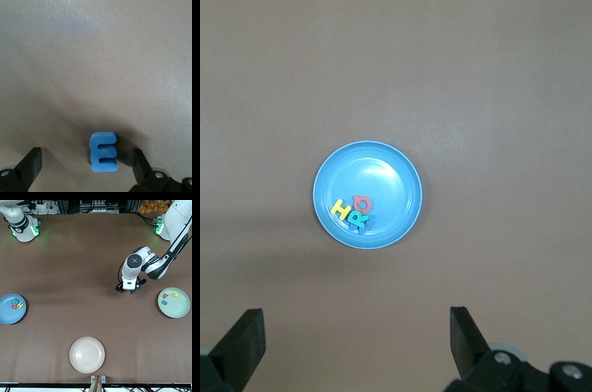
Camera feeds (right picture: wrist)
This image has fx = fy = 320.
1. Width across the blue plate at <385, 175>, please. Answer in inches. Round it.
Maybe 8 inches.
2. Estimate the distance from the camera to the blue plate at <385, 175>. Answer in inches. Round it.
Close to 23 inches.
